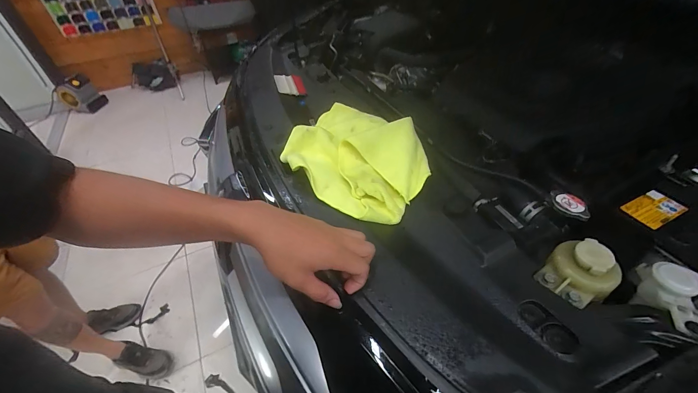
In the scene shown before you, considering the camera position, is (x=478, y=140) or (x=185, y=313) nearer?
(x=478, y=140)

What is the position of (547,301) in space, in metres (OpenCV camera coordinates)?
(0.236, 0.124, 0.363)

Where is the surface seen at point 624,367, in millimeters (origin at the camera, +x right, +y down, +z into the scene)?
(264, 164, 293)

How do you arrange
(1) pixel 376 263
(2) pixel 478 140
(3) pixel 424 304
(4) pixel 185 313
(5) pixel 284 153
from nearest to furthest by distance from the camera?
(3) pixel 424 304, (1) pixel 376 263, (5) pixel 284 153, (2) pixel 478 140, (4) pixel 185 313

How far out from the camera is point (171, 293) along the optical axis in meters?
1.520

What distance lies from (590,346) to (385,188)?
308 millimetres

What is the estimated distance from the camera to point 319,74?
0.831 m

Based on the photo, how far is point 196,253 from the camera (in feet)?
5.362

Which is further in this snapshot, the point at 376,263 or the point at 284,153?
the point at 284,153

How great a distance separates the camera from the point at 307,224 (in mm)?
354

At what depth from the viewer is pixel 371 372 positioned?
45.7 centimetres

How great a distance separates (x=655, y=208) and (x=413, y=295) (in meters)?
0.410

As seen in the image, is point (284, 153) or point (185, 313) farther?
point (185, 313)

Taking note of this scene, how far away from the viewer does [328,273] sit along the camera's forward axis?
1.253ft

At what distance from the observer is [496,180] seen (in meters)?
0.500

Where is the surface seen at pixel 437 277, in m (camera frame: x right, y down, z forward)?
(0.112, 0.103, 0.388)

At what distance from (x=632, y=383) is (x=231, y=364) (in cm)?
136.5

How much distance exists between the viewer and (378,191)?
0.469m

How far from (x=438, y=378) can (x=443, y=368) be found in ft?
0.034

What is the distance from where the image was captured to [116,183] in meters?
0.340

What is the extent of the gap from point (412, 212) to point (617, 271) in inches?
10.11

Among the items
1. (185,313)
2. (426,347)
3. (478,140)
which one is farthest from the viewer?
(185,313)

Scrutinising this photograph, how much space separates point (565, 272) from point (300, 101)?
25.86 inches
